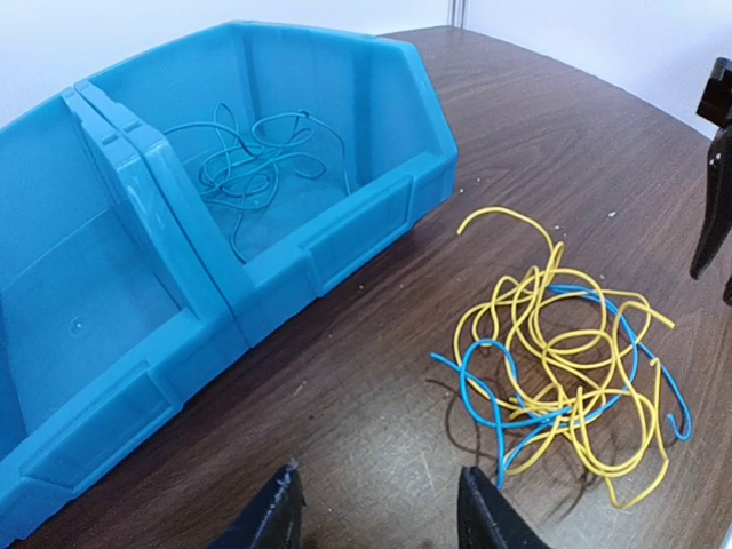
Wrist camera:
the blue bin at <195, 193> L/R of the jaws = left
wrist image vertical delta from the gripper's centerline to the blue bin at <195, 193> (millimeters) = 65 up
gripper approach offset of the blue bin at <195, 193> (millimeters) = 66
